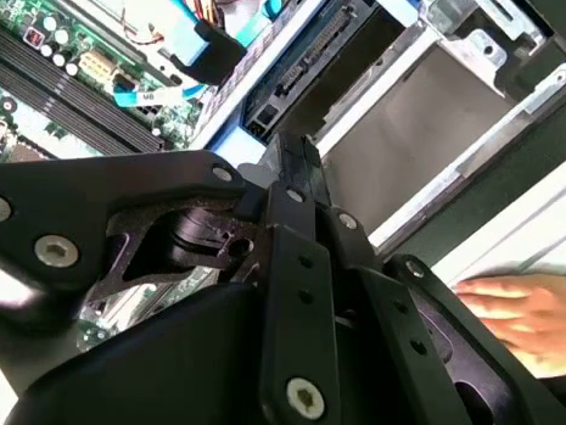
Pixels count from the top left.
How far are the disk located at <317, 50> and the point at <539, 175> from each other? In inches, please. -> Just about 3.7 inches.
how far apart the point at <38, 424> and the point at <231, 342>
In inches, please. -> About 1.2 inches apart.
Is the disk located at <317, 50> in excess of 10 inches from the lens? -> Nope.
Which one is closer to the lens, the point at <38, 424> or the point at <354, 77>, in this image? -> The point at <38, 424> is the nearer one.
